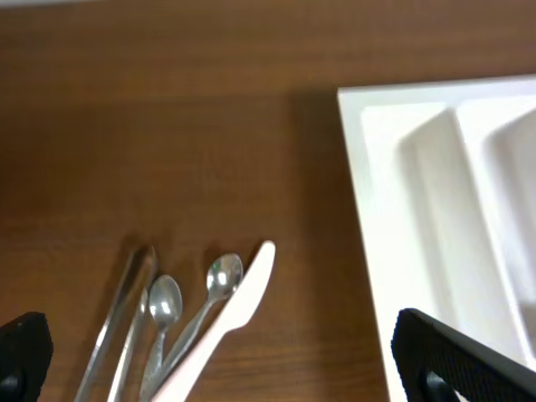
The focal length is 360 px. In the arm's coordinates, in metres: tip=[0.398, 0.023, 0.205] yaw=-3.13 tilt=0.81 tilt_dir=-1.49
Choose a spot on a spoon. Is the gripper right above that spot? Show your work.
Spoon: at (164, 294)
Going straight down, the gripper lands at: (240, 333)
Offset right in the image ≈ -0.061 m
Offset up in the image ≈ 0.030 m
Image right, in the arm's axes = (cos(yaw), sin(yaw)) = (cos(-3.13), sin(-3.13)) = (-1.000, -0.012)
Image up, in the arm's axes = (-sin(yaw), cos(yaw)) = (0.012, -1.000)
Move = offset right · image right + offset up · image up = -0.061 · (-1.000, -0.012) + 0.030 · (0.012, -1.000) = (0.061, -0.029) m
Goal = tip + move = (0.398, 0.023) + (0.061, -0.029) = (0.459, -0.006) m
Distance to move = √(0.061² + (-0.029)²) = 0.068 m
Lined up (within 0.02 m)? 0.068 ≥ 0.02, so no
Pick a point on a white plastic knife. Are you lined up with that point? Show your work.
White plastic knife: at (237, 313)
Going straight down, the gripper lands at: (240, 333)
Offset right in the image ≈ -0.003 m
Offset up in the image ≈ 0.016 m
Image right, in the arm's axes = (cos(yaw), sin(yaw)) = (cos(-3.13), sin(-3.13)) = (-1.000, -0.012)
Image up, in the arm's axes = (-sin(yaw), cos(yaw)) = (0.012, -1.000)
Move = offset right · image right + offset up · image up = -0.003 · (-1.000, -0.012) + 0.016 · (0.012, -1.000) = (0.003, -0.016) m
Goal = tip + move = (0.398, 0.023) + (0.003, -0.016) = (0.401, 0.007) m
Distance to move = √(0.003² + (-0.016)²) = 0.016 m
Lined up (within 0.02 m)? 0.016 < 0.02, so yes
